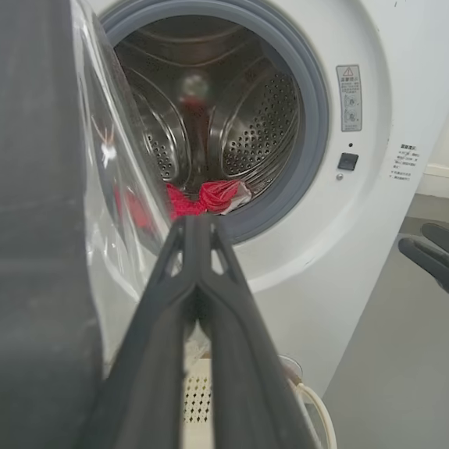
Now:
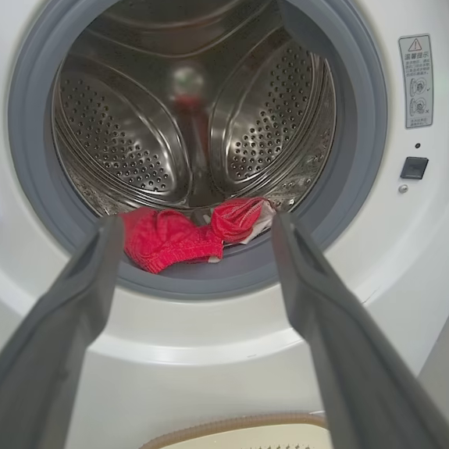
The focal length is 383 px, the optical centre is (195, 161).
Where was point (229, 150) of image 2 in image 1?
[225, 148]
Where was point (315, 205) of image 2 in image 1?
[277, 187]
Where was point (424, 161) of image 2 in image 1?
[355, 156]
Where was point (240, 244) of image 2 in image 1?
[220, 214]
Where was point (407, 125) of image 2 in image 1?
[342, 129]
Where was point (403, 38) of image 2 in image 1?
[339, 66]
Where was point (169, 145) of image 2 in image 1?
[175, 139]
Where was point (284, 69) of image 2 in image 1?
[276, 85]
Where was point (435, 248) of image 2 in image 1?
[362, 224]
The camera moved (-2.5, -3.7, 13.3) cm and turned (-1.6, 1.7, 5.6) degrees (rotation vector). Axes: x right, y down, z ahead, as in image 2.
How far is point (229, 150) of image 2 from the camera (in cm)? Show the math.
Match in image 1: (225, 148)
Lens distortion: small
Without the rotation = (225, 148) rotated by (1.6, -1.7, -5.6) degrees = (212, 135)
Disparity in x = 212 − 229 = -17 px
Pixels from centre = 212 − 195 = 17 px
Depth = (focal length × move right − pixels from centre × move ahead) ÷ disparity = (383 × (-2.5) − 17 × 13.3) ÷ (-17) = (-957.5 − 226.1) ÷ (-17) = -1183.6 ÷ (-17) = 69.6 cm
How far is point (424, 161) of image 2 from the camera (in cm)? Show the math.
Match in image 1: (355, 156)
Lens distortion: small
Without the rotation = (355, 156) rotated by (1.6, -1.7, -5.6) degrees = (340, 131)
Disparity in x = 340 − 424 = -84 px
Pixels from centre = 340 − 195 = 145 px
Depth = (focal length × move right − pixels from centre × move ahead) ÷ disparity = (383 × (-2.5) − 145 × 13.3) ÷ (-84) = (-957.5 − 1928.5) ÷ (-84) = -2886 ÷ (-84) = 34.4 cm
